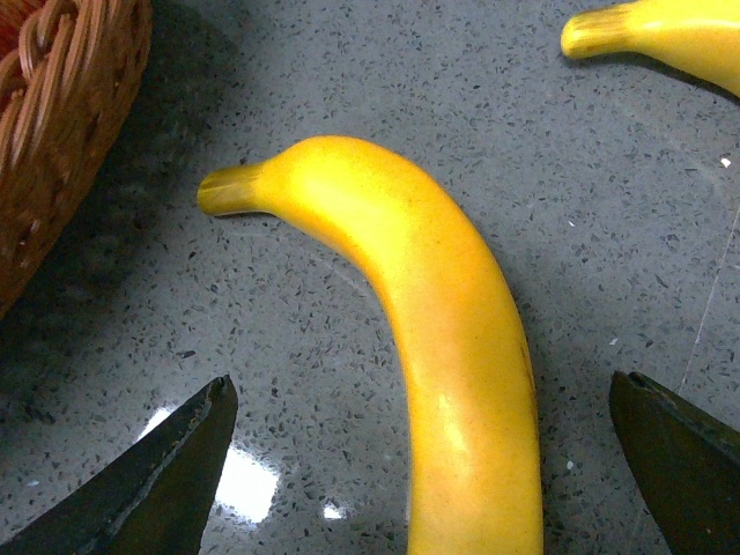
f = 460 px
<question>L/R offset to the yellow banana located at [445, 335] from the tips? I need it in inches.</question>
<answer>0.4 in to the right</answer>
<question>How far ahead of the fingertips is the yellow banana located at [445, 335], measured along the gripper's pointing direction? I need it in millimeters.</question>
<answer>21 mm</answer>
